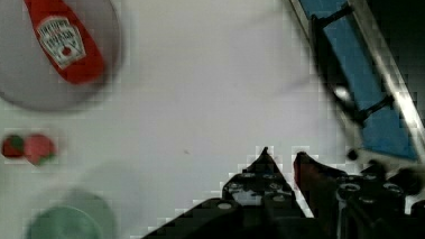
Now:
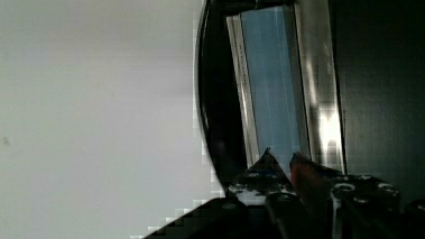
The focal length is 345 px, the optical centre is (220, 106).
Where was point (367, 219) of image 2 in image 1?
on the gripper
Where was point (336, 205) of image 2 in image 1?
on the gripper
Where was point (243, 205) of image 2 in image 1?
on the gripper
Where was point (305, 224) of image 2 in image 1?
on the gripper
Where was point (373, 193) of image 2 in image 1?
on the gripper
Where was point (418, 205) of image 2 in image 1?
on the gripper
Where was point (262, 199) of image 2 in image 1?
on the gripper
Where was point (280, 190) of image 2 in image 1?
on the gripper
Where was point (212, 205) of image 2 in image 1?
on the gripper
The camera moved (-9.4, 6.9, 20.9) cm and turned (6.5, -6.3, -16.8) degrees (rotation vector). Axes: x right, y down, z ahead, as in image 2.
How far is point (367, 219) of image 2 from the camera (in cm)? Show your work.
Same point in image 1: it moves with the camera, so can't triangulate
Estimated depth ≈ 10.1 cm
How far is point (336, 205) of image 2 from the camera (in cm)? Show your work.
Same point in image 1: it moves with the camera, so can't triangulate
Estimated depth ≈ 12.0 cm
